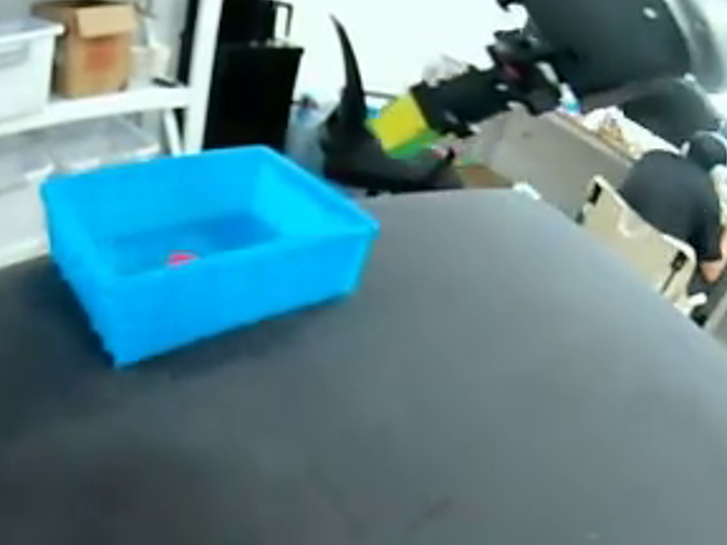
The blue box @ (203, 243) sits 474 millimetres from the camera.
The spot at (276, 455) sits 304 millimetres from the camera.
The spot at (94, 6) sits 1166 millimetres from the camera.
